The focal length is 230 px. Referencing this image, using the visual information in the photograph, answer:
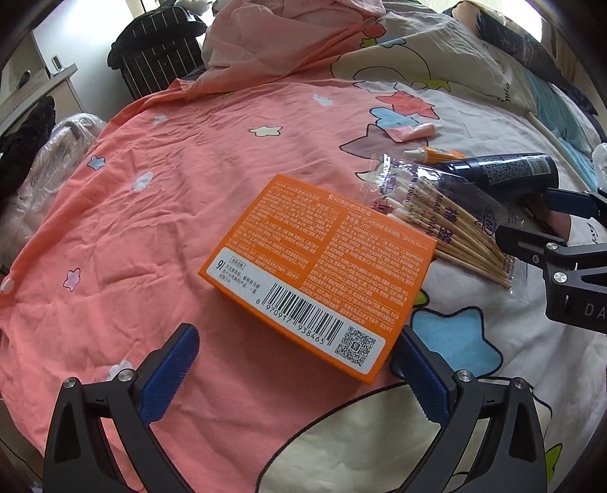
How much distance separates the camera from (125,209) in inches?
7.65

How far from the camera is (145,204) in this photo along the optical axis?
0.621 feet

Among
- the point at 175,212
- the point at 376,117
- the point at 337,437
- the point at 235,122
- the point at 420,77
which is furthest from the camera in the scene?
the point at 420,77

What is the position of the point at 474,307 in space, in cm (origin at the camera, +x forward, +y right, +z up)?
(10.4, 10.4, -2.8)

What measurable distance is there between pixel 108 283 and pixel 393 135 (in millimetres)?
289

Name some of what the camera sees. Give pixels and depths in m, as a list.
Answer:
- orange box (318, 273): 0.102 m

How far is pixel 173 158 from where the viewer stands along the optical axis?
224mm

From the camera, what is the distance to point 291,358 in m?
0.111

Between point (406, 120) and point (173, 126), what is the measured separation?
32.9 cm

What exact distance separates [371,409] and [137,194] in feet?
0.897

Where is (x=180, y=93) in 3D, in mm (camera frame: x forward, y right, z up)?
(324, -220, 322)

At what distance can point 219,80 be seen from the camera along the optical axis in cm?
29.7

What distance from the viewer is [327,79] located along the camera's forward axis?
28.5cm

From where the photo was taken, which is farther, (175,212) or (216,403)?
(175,212)

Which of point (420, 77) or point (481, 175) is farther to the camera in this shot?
point (420, 77)

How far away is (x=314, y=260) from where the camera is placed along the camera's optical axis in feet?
0.346

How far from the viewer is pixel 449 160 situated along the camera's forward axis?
0.509ft

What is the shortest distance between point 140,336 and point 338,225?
0.458 feet
